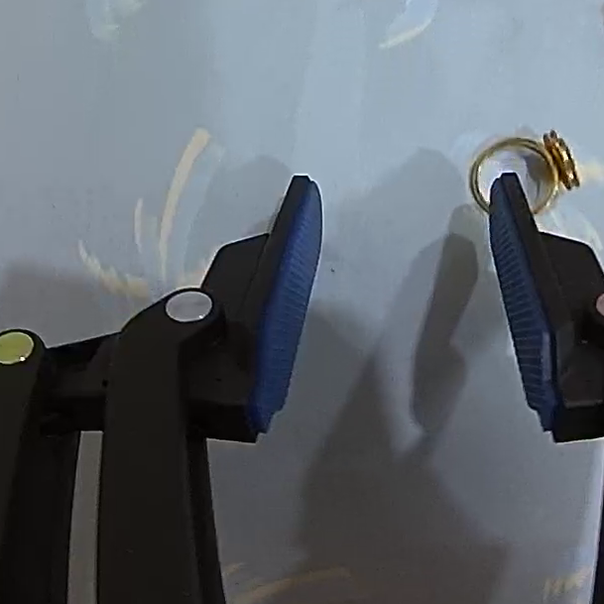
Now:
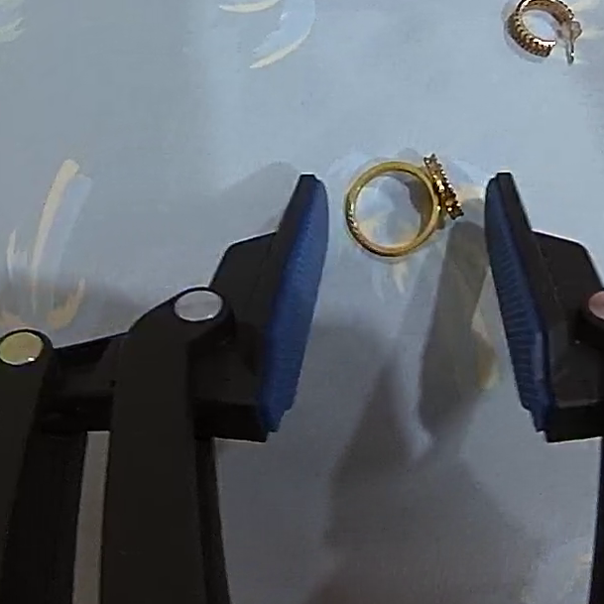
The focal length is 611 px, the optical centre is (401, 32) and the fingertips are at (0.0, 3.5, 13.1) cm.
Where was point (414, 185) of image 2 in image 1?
[533, 159]
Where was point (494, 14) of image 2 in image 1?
[594, 10]
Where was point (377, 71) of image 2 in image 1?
[492, 57]
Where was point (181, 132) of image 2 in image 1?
[313, 106]
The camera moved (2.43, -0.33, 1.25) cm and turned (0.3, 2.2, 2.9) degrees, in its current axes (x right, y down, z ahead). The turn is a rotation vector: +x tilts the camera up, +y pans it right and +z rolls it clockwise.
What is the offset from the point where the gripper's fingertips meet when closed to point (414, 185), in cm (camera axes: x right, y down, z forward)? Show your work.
In image 1: (533, 159)
Lens distortion: small
Corrected for the turn = (533, 159) rotated by (-0.3, -2.2, -2.9) degrees = (515, 155)
Disparity in x = 515 − 414 = 101 px
Pixels from centre = 515 − 401 = 114 px
Depth = (focal length × move right − pixels from centre × move ahead) ÷ disparity = (611 × 2.43 − 114 × 1.25) ÷ 101 = (1484.73 − 142.5) ÷ 101 = 1342.23 ÷ 101 = 13.3 cm
Right of the camera = (x − centre x) × depth ÷ focal length = (414 − 401) × 13.3 ÷ 611 = 0.3 cm
Down from the camera = (y − centre y) × depth ÷ focal length = (185 − 32) × 13.3 ÷ 611 = 3.3 cm
From the fingertips = (right, down, depth) − fingertips = (0.3, 3.3, 13.3) − (0.0, 3.5, 13.1) = (0.3, -0.2, 0.2) cm
Would the fingertips close on that exact spot? yes
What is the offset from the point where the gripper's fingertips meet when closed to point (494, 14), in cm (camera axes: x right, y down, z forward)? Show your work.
In image 1: (594, 10)
Lens distortion: too large to triangulate
Estimated depth ≈ 16.0 cm
Right of the camera = (x − centre x) × depth ÷ focal length = (494 − 401) × 16.0 ÷ 611 = 2.4 cm
Down from the camera = (y − centre y) × depth ÷ focal length = (14 − 32) × 16.0 ÷ 611 = -0.5 cm
From the fingertips = (right, down, depth) − fingertips = (2.4, -0.5, 16.0) − (0.0, 3.5, 13.1) = (2.4, -4.0, 2.9) cm
Would the fingertips close on that exact spot? no
